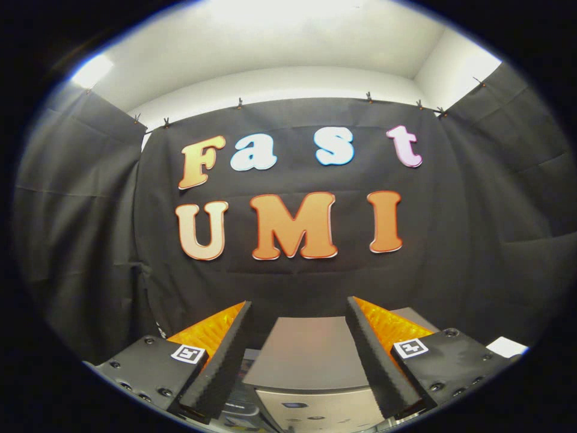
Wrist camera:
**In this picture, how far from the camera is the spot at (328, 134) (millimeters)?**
Around 882 mm.

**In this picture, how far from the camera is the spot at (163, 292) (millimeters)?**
Around 880 mm.

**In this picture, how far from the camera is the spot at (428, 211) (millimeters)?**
Around 738 mm.

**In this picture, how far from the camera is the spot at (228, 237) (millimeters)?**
Around 863 mm.

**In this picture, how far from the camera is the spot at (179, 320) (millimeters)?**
Around 855 mm.

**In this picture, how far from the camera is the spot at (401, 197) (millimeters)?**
Around 768 mm.

